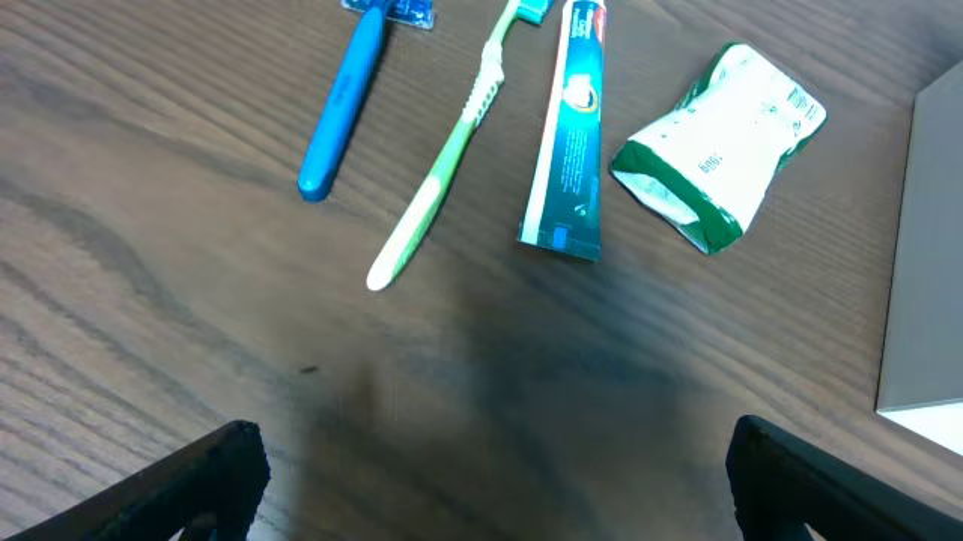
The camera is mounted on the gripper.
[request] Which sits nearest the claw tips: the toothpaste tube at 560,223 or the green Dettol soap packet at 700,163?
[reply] toothpaste tube
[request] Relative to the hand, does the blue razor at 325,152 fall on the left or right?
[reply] left
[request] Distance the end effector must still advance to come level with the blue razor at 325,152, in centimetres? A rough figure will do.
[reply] 12
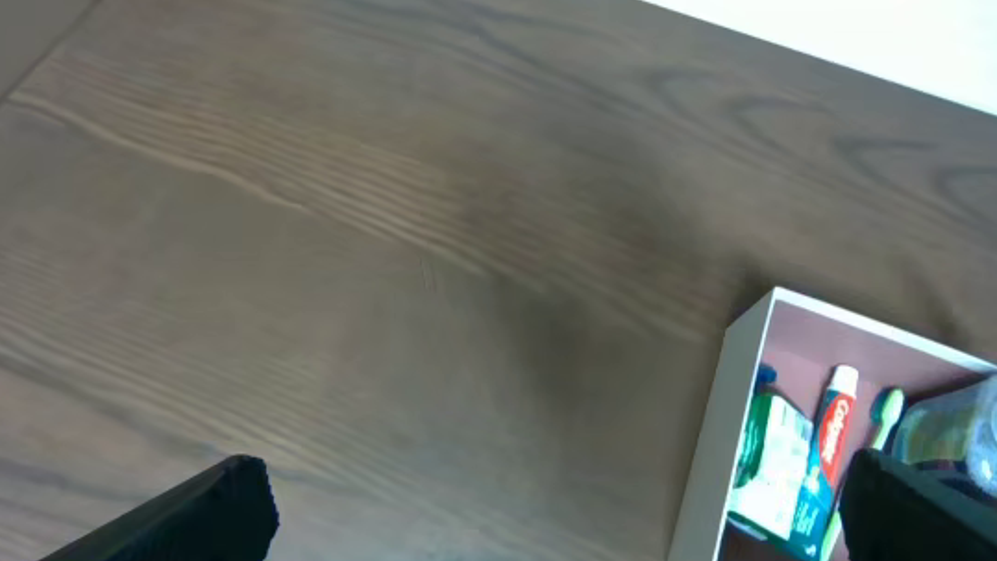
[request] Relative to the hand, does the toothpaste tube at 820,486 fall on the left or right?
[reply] right
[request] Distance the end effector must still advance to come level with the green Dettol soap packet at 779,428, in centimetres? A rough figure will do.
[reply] 25
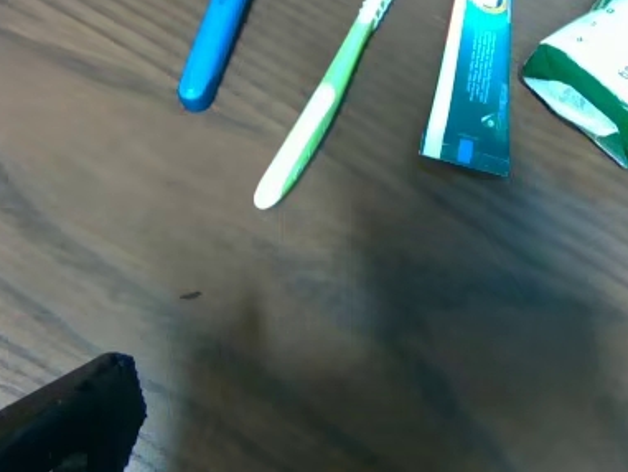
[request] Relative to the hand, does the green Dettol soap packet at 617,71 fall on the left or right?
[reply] right
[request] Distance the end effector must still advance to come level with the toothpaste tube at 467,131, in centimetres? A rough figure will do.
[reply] 11
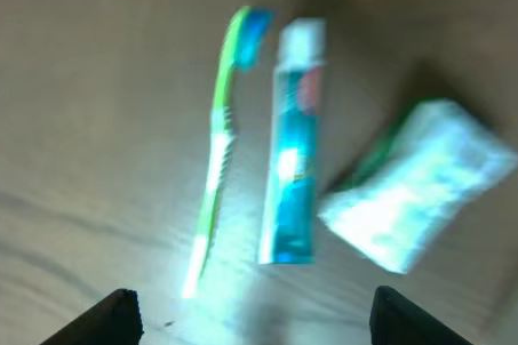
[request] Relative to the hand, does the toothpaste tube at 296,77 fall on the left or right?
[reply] right
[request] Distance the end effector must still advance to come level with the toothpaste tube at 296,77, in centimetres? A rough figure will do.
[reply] 12
